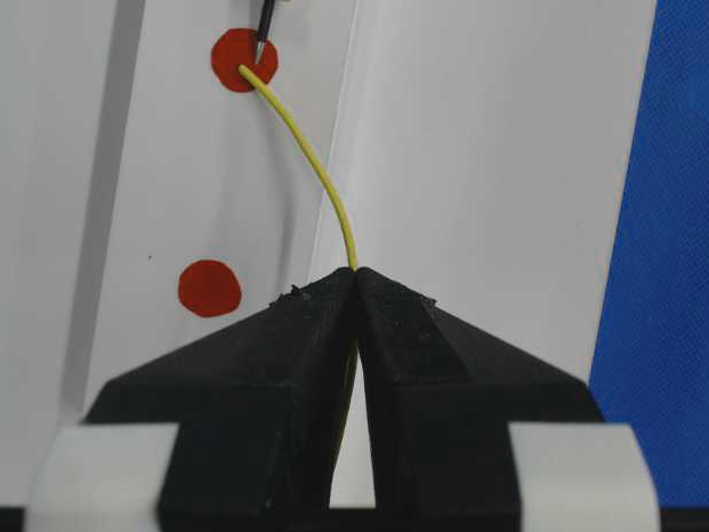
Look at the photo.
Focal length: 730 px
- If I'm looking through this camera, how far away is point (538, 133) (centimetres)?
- About 21.4 centimetres.
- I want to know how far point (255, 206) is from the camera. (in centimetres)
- Its depth is about 19.2 centimetres.
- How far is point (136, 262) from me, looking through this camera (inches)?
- 7.6 inches, roughly.
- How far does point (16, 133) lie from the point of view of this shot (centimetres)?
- Close to 20.3 centimetres.
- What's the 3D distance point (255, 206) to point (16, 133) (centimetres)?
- Around 7.4 centimetres.
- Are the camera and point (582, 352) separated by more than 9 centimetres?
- Yes
